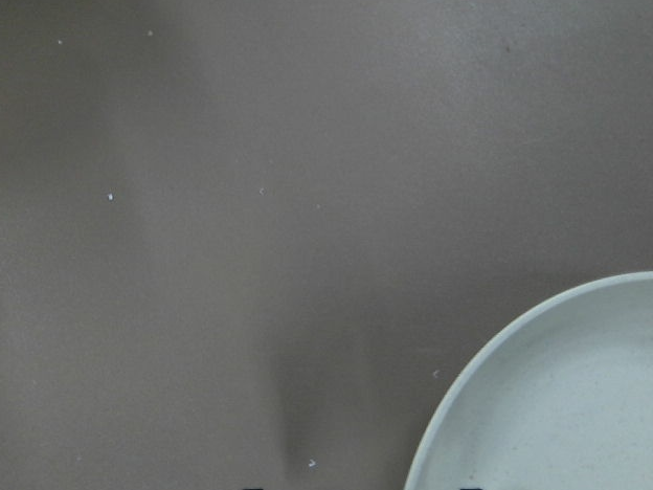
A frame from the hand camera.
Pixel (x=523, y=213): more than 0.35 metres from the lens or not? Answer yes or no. No.
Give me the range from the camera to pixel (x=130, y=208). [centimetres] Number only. 20
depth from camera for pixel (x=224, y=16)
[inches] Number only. 9
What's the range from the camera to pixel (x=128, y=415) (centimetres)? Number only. 18
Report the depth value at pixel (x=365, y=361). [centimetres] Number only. 18
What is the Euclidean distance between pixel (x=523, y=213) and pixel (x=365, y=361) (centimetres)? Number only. 9
